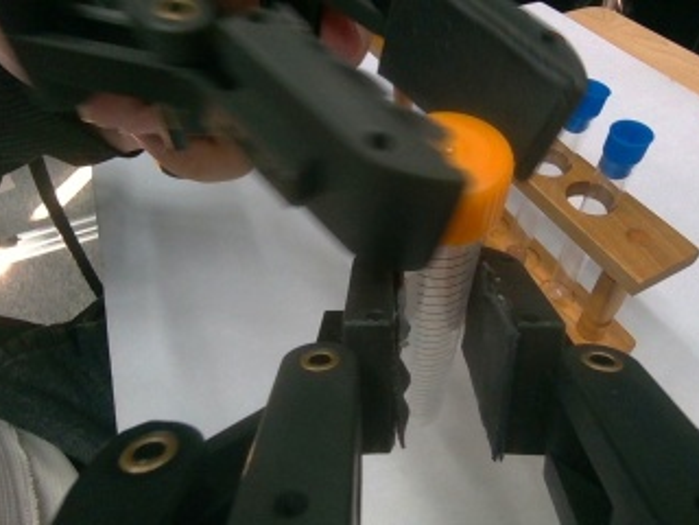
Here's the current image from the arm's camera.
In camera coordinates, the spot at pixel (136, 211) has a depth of thirty-six centimetres.
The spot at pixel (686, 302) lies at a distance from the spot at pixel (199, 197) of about thirty-three centimetres.
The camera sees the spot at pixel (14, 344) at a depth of thirty-four centimetres.
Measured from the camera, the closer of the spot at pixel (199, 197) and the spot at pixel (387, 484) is the spot at pixel (387, 484).
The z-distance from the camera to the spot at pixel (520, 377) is seven centimetres.
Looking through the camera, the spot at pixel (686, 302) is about twenty-six centimetres away.
